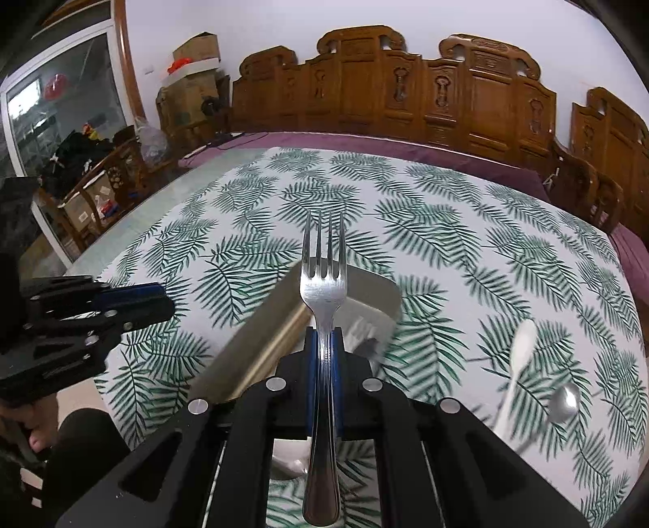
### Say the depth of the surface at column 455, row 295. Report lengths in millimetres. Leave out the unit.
284

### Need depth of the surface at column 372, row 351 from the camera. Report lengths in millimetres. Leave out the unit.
230

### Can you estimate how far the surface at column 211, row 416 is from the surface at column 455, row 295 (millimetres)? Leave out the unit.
300

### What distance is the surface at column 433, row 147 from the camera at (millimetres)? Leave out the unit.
1009

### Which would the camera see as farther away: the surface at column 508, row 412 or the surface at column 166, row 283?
surface at column 166, row 283

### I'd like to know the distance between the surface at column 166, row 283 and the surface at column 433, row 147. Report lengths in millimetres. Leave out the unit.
1200

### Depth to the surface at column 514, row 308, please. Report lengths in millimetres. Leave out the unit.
255

